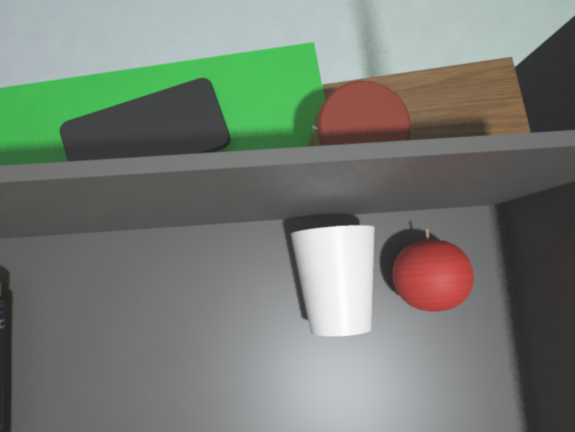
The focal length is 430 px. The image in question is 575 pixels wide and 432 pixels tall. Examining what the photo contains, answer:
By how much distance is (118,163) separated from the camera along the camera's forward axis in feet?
0.681

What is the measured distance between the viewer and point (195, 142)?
0.427 meters

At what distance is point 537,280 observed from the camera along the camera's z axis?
38.3 centimetres

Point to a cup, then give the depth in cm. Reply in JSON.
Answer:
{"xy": [336, 278], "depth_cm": 35.0}

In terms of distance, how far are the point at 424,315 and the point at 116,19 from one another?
1238mm

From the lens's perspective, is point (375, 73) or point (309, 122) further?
point (375, 73)

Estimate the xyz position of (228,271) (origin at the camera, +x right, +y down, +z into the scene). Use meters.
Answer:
(-0.057, 0.054, 0.417)

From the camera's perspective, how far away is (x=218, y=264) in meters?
0.417

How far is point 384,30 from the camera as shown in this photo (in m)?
1.267

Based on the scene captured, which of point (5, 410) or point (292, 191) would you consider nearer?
point (292, 191)

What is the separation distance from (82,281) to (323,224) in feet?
0.786

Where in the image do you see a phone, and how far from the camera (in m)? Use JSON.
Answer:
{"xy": [150, 126], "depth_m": 0.428}

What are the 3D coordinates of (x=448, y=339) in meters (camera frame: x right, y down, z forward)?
(0.156, 0.119, 0.414)

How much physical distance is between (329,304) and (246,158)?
0.597ft

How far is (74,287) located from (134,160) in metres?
0.259

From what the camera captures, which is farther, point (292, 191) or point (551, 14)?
point (551, 14)

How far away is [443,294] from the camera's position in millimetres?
355

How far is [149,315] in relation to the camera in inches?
16.10

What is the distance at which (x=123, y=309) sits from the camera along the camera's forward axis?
16.10 inches
